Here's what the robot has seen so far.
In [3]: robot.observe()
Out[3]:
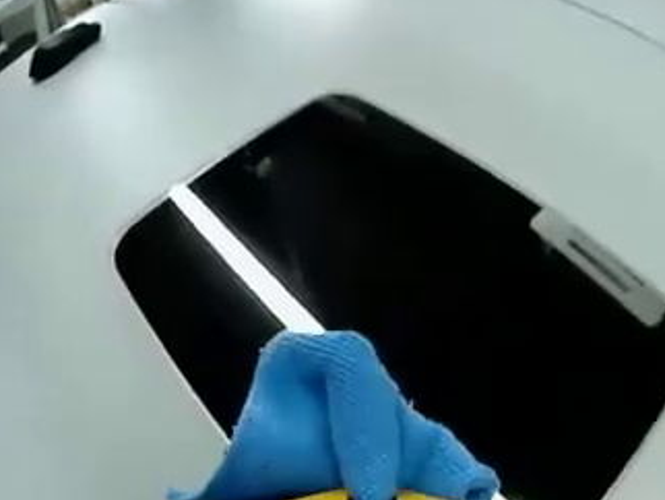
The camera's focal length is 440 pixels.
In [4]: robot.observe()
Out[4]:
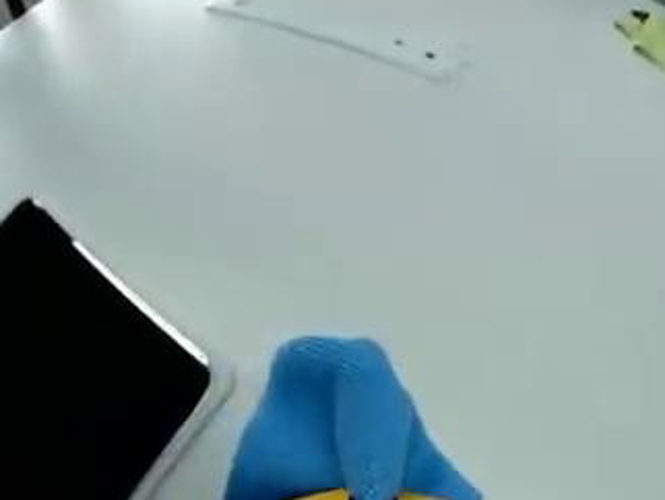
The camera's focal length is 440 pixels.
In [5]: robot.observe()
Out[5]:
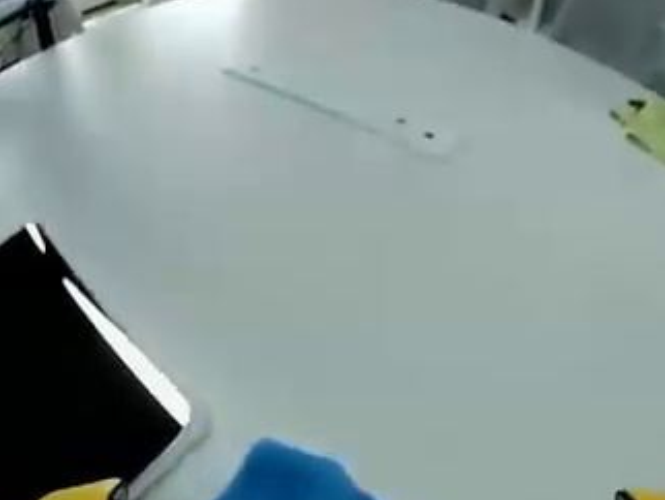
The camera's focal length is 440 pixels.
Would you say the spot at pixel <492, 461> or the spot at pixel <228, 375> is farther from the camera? the spot at pixel <228, 375>
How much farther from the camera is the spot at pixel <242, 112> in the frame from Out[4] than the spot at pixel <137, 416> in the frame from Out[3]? 16.4 centimeters
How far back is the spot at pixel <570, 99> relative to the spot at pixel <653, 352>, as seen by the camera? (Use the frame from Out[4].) ~13.1 centimeters
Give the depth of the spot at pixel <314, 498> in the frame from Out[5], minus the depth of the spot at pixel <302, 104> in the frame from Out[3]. -9.0 centimeters
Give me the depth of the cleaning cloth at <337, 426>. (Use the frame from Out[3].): ~11.2 centimeters
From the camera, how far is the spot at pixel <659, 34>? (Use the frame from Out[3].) ~29.8 centimeters
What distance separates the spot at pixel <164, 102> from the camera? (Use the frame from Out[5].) ~43.5 centimeters
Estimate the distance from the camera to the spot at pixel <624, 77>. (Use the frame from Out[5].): ~68.5 centimeters
